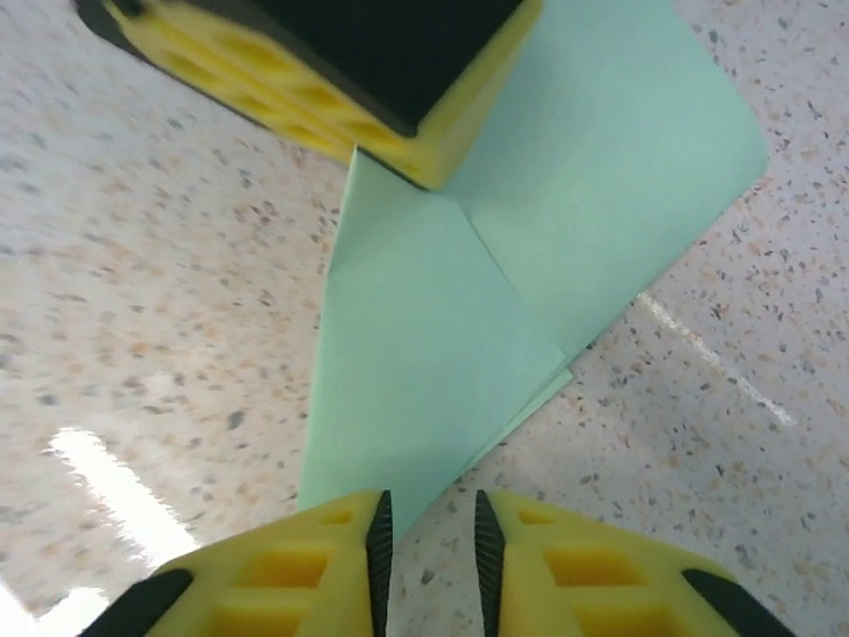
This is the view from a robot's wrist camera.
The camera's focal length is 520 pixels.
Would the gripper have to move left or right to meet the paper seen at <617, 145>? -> right
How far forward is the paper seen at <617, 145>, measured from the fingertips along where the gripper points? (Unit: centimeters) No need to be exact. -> 10 cm
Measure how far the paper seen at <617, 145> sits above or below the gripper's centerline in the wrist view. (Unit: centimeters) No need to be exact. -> up by 5 cm
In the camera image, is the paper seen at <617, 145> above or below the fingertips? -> above
